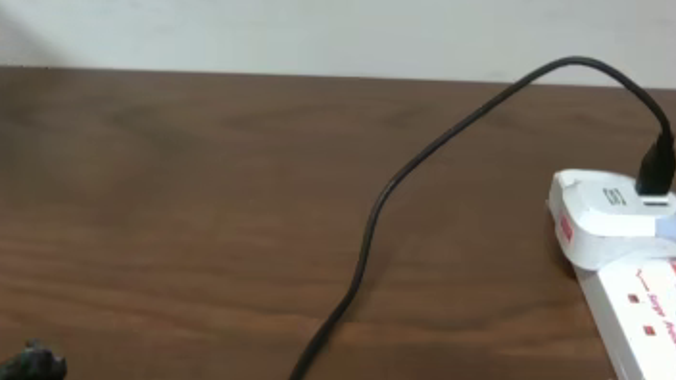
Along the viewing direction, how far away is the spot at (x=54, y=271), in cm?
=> 37 centimeters
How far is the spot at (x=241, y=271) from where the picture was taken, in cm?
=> 37 centimeters
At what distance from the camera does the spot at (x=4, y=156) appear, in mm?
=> 484 millimeters
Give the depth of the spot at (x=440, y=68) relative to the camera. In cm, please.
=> 60 centimeters
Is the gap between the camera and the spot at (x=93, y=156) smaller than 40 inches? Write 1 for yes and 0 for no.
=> 1
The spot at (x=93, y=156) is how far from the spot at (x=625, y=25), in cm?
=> 48 centimeters
